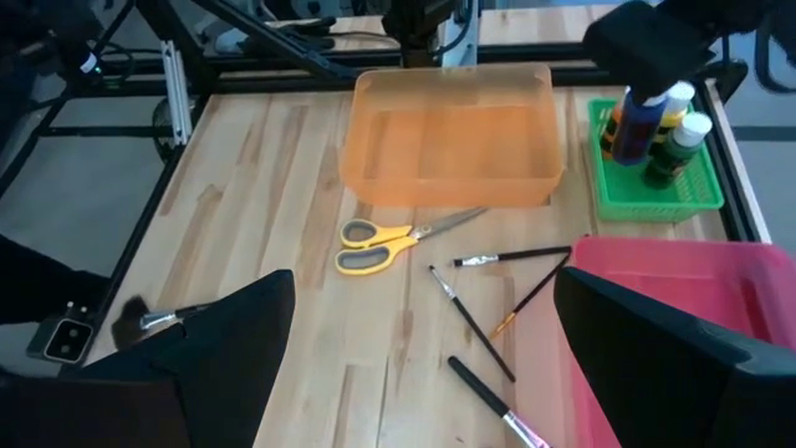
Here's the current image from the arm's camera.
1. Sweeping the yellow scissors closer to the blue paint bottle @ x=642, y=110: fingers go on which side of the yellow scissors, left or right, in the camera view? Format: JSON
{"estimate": "left"}
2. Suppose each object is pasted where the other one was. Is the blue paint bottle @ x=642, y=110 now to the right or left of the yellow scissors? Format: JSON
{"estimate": "left"}
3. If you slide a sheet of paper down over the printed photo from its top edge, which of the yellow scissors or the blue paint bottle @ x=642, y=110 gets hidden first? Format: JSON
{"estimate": "the blue paint bottle"}
